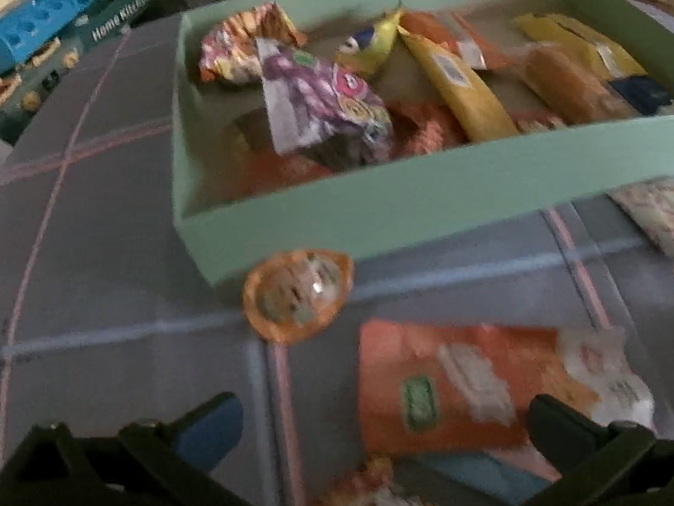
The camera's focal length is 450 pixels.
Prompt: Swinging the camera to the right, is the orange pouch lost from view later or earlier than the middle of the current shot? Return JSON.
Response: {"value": "later"}

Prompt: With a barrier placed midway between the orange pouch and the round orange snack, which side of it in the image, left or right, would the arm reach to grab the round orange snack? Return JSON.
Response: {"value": "left"}

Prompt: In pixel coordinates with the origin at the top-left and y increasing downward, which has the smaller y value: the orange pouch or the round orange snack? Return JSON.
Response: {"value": "the round orange snack"}

